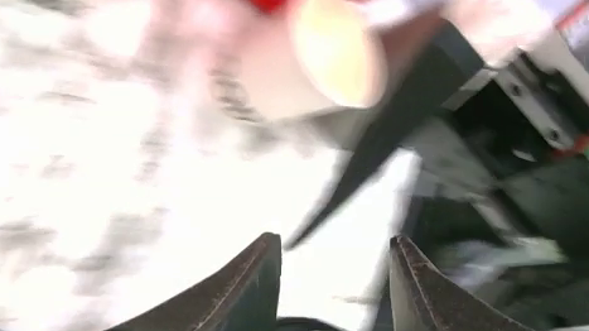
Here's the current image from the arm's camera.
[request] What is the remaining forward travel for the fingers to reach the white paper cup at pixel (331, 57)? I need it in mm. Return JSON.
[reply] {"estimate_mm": 252}
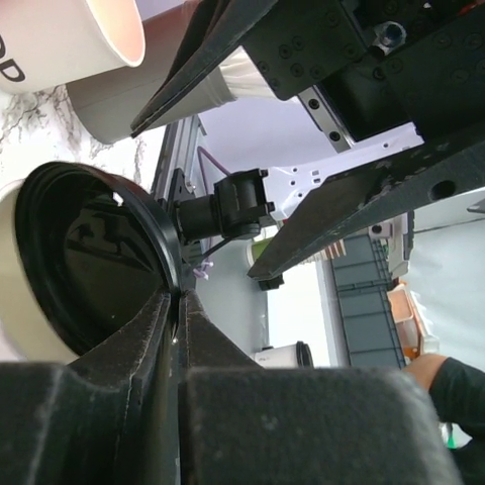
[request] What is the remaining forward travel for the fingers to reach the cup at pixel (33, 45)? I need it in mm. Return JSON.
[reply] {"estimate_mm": 208}
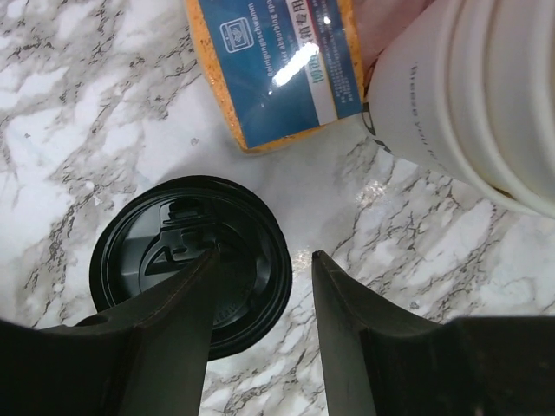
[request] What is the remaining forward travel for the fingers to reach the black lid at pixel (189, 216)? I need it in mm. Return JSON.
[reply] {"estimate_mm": 22}
